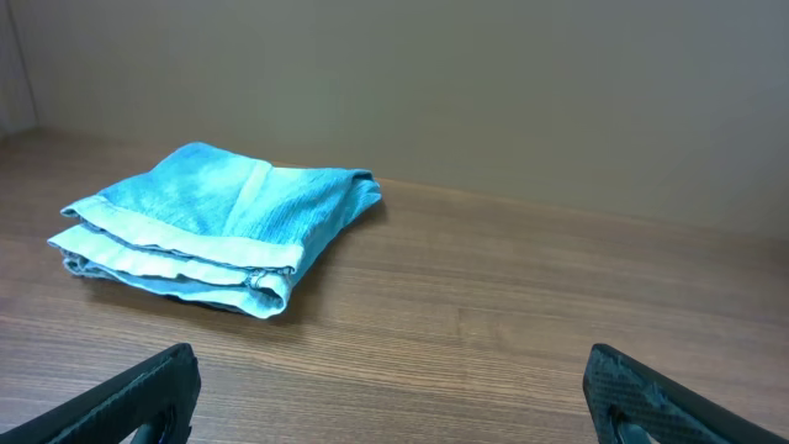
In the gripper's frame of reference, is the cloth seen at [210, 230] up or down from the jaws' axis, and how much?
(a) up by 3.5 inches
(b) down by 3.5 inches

b

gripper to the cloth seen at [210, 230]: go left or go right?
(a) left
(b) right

a

